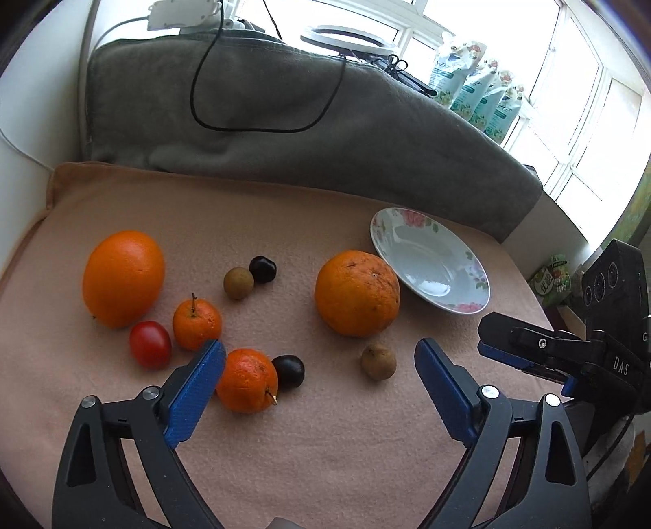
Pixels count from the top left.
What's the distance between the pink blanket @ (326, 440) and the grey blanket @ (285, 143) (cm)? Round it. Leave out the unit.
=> 30
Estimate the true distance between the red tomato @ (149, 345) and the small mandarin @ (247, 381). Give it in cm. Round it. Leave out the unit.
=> 7
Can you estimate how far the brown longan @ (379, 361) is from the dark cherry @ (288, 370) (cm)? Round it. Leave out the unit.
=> 7
